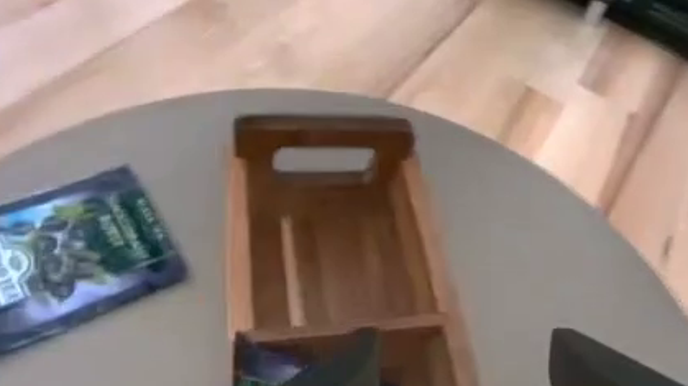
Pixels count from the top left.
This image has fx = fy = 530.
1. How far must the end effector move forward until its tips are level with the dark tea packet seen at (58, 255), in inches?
about 4 inches
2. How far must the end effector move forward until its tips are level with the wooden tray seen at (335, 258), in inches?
about 5 inches
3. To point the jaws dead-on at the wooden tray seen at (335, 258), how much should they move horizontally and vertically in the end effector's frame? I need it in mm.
48 millimeters left; 26 millimeters down
